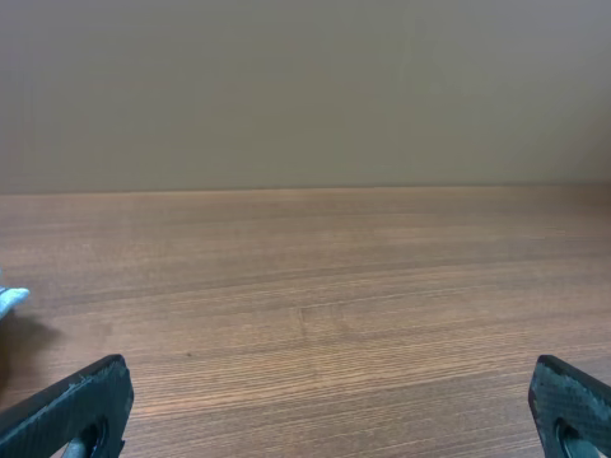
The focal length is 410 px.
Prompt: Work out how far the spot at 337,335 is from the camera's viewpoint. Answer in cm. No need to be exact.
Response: 36 centimeters.

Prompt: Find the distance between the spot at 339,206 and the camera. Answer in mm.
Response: 581 millimeters.

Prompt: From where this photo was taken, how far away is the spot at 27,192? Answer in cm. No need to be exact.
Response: 57 centimeters.

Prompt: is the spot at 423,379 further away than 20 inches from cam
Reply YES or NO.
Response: NO.

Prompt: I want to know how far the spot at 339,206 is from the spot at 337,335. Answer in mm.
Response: 257 millimeters.

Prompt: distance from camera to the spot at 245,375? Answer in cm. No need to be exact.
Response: 32 centimeters.

